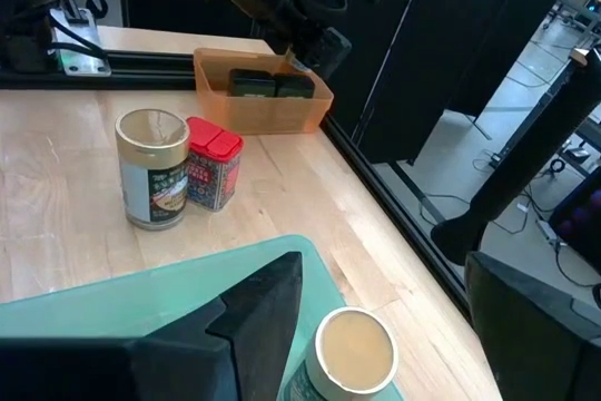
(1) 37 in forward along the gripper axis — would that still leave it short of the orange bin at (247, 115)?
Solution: Nope.
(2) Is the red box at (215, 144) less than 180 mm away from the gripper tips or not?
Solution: Nope.
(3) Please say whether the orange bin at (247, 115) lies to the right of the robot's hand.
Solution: Nope.
